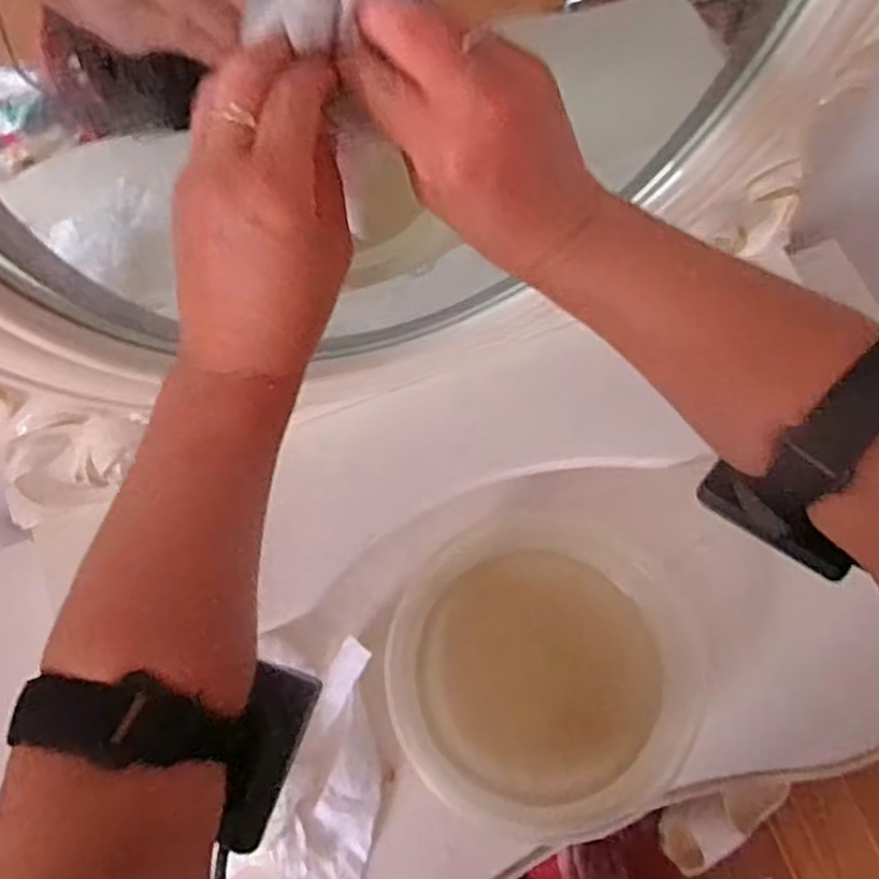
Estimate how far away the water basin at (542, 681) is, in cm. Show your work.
Edge pixels: (542, 519), (542, 843)
Real size ≈ 28.0 cm
Size in the image = 843 - 519 = 324 px
Focal length ≈ 810 px
Distance = focal length × real size / size in the image = 810 × 28.0 / 324 = 70.0 cm
